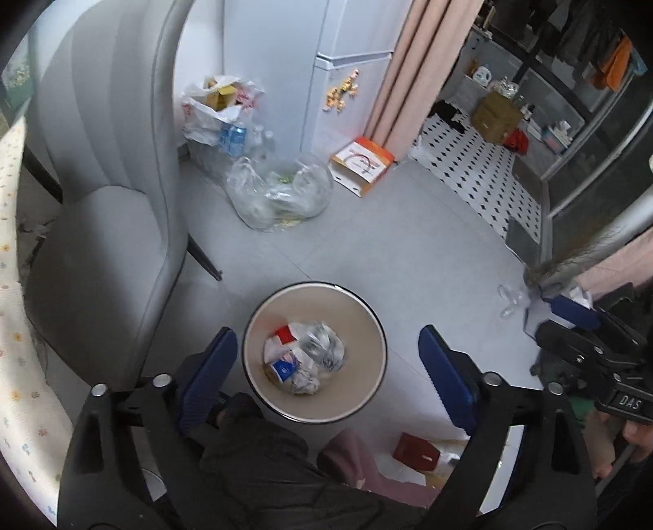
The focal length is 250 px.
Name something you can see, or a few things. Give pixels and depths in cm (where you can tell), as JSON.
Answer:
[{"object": "red packet", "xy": [416, 453], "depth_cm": 55.8}, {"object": "blue-and-white carton", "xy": [284, 369], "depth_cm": 54.7}, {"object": "round beige trash bin", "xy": [286, 310]}]

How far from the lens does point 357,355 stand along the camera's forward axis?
1.659 ft

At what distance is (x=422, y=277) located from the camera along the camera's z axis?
3.198 feet

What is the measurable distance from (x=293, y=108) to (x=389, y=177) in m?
0.623

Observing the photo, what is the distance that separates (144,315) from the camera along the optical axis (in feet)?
1.086

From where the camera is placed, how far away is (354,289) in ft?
2.955

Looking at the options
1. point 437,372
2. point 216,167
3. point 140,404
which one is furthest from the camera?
point 216,167

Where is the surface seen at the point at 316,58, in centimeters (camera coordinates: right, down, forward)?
(-2.7, -59.2, 55.5)

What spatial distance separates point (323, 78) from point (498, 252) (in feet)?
3.962

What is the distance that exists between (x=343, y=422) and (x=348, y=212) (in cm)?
81.0

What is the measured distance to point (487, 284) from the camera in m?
1.031

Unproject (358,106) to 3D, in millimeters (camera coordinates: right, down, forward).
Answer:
(130, -630, 877)

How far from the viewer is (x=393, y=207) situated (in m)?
1.106

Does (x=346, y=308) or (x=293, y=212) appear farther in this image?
(x=293, y=212)

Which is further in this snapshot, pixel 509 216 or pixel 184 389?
pixel 509 216

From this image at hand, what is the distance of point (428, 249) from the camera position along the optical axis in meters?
1.044

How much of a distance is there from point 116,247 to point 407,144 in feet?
3.994

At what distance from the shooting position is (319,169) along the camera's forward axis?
75.5cm
